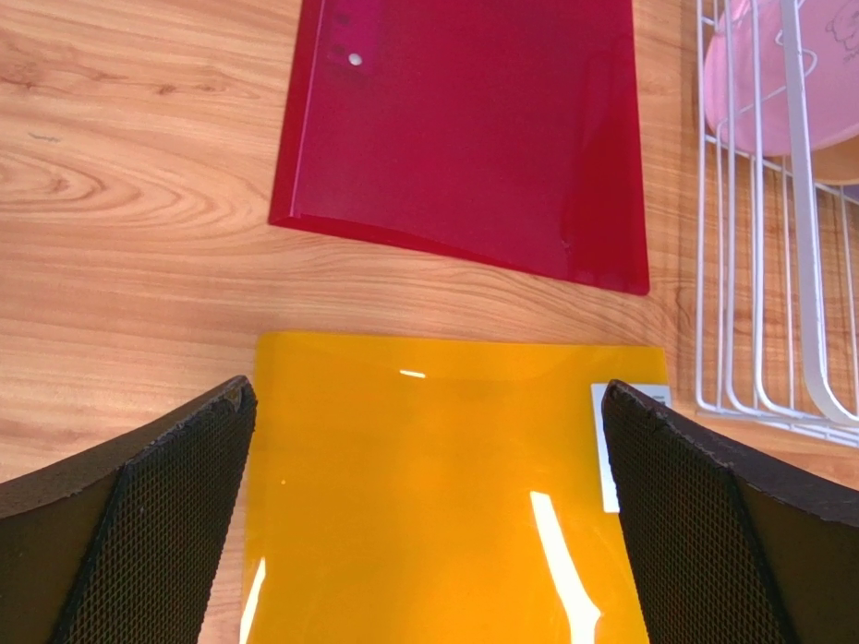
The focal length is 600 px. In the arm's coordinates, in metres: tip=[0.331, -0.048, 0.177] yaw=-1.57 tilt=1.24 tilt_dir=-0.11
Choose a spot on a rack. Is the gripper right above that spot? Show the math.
Rack: pixel (802, 256)
Where the gripper would land: (324, 461)
Offset right in the picture ≈ 0.212 m
Offset up in the picture ≈ 0.097 m
Picture right, in the arm's axes = (cos(yaw), sin(yaw)) = (cos(-1.57), sin(-1.57)) = (0.001, -1.000)
Picture up, in the arm's axes = (-sin(yaw), cos(yaw)) = (1.000, 0.001)
Move = offset right * picture right + offset up * picture up = 0.212 * (0.001, -1.000) + 0.097 * (1.000, 0.001) = (0.097, -0.212) m
Goal = tip + move = (0.331, -0.048) + (0.097, -0.212) = (0.428, -0.260) m
Length of the move = sqrt(0.097^2 + (-0.212)^2) = 0.233 m
Lined up (within 0.02 m)? 0.233 >= 0.02, so no
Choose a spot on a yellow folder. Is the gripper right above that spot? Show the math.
Yellow folder: pixel (427, 493)
Where the gripper would land: (324, 461)
Offset right in the picture ≈ 0.053 m
Offset up in the picture ≈ -0.013 m
Picture right, in the arm's axes = (cos(yaw), sin(yaw)) = (cos(-1.57), sin(-1.57)) = (0.001, -1.000)
Picture up, in the arm's axes = (-sin(yaw), cos(yaw)) = (1.000, 0.001)
Move = offset right * picture right + offset up * picture up = 0.053 * (0.001, -1.000) + (-0.013) * (1.000, 0.001) = (-0.013, -0.053) m
Goal = tip + move = (0.331, -0.048) + (-0.013, -0.053) = (0.318, -0.101) m
Length of the move = sqrt((-0.013)^2 + (-0.053)^2) = 0.055 m
Lined up (within 0.02 m)? 0.055 >= 0.02, so no
